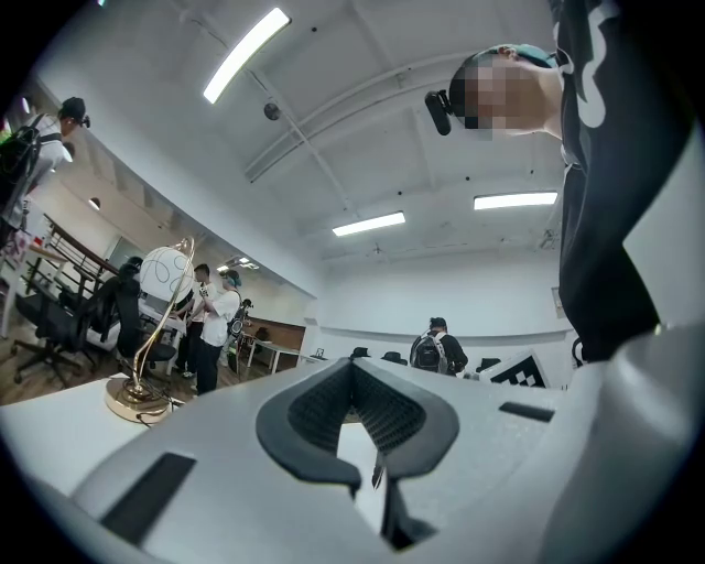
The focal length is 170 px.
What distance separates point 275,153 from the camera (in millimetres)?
2114

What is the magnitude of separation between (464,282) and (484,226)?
3.621 ft

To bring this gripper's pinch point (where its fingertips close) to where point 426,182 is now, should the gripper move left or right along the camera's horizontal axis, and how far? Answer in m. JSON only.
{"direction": "right", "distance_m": 1.141}

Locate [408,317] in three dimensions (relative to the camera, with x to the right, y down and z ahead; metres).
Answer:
(1.074, 0.713, 3.023)

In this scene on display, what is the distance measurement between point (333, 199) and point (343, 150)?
0.93 m

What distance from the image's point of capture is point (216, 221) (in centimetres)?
208.5

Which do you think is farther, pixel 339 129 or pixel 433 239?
pixel 433 239

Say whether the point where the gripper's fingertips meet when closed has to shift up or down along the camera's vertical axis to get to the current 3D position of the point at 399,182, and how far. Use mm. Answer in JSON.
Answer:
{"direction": "up", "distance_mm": 1581}

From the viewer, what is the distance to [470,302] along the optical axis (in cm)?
258.1

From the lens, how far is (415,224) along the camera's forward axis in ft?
9.49

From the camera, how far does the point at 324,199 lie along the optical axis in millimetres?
2890

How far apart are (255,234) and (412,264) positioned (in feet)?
10.38

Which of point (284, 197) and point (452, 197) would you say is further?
point (284, 197)

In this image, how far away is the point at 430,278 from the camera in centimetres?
312.8

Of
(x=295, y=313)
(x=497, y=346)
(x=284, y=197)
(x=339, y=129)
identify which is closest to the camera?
(x=339, y=129)

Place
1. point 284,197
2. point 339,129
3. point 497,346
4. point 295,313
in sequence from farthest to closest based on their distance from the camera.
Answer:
1. point 295,313
2. point 284,197
3. point 497,346
4. point 339,129

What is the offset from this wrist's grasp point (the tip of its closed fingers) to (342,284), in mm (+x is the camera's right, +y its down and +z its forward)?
(-241, 55, 3965)

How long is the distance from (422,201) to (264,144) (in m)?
2.72

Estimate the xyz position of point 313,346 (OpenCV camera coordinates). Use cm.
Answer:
(-89.7, 156.1, 371.3)

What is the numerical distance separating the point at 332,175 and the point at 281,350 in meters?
3.46

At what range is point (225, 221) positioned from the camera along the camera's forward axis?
2.21 metres

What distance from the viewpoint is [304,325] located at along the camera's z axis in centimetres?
418.1

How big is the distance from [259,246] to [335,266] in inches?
82.69

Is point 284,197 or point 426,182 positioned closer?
point 426,182

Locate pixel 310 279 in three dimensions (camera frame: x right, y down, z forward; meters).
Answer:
(-0.981, -0.027, 3.869)

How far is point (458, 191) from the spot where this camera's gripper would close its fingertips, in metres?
2.98

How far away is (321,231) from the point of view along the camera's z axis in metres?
3.42
